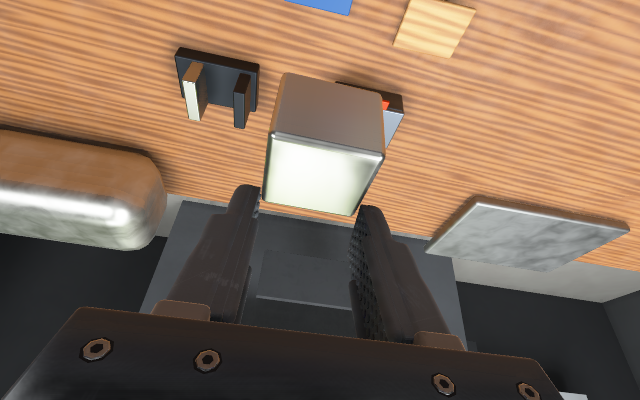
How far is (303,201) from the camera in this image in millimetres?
147

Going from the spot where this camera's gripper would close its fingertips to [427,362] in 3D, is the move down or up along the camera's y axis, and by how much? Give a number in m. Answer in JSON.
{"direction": "down", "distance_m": 0.022}

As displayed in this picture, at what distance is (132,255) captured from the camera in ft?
8.827

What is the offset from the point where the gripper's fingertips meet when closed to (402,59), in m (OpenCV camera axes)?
(0.146, -0.248, 0.397)

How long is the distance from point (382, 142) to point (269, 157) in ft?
0.143

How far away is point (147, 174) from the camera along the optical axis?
2.457 ft

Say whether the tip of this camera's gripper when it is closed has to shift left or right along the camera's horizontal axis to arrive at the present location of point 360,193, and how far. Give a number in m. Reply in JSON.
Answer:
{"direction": "right", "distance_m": 0.024}

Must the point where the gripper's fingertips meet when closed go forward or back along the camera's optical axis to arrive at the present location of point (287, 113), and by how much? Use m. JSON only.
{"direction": "back", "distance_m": 0.031}

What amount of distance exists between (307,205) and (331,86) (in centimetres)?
5.3

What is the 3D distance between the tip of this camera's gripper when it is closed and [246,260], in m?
0.057

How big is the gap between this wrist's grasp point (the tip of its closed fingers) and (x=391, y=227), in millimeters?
871

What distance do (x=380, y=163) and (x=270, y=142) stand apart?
42mm

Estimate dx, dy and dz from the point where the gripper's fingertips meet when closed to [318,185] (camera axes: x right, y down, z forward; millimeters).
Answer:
(6, -16, -17)

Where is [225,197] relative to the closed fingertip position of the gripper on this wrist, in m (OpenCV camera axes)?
(-0.262, -0.017, 0.772)

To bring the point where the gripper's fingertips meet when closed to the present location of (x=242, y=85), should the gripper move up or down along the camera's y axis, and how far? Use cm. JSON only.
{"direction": "up", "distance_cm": 20.0}

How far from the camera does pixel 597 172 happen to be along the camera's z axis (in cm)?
73.5

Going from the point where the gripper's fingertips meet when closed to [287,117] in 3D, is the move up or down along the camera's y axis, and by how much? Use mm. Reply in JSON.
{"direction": "up", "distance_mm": 41}

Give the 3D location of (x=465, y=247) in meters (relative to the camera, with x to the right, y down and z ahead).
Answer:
(0.446, 0.146, 0.998)

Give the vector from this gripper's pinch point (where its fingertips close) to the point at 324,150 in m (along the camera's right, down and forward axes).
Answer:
(0.008, -0.028, -0.034)

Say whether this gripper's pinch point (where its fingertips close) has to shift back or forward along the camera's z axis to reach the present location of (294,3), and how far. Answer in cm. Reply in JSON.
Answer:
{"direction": "forward", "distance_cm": 33.7}
